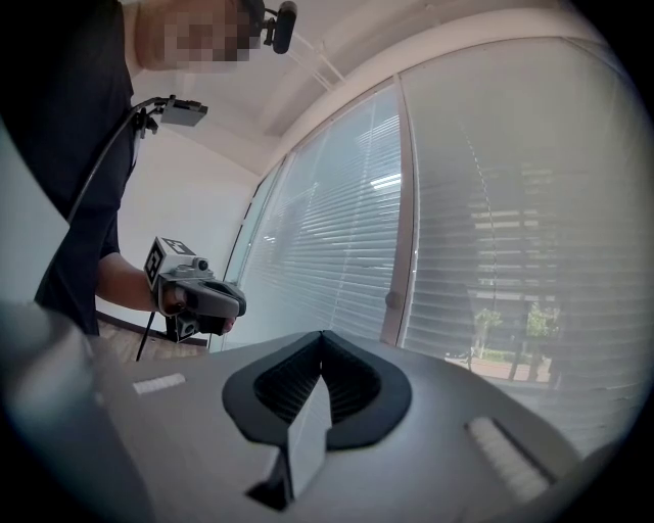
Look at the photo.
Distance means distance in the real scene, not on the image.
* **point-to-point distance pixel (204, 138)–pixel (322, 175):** 208.1 cm.
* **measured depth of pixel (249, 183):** 182.2 cm.
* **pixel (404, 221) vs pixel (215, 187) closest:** Pixel (404, 221).
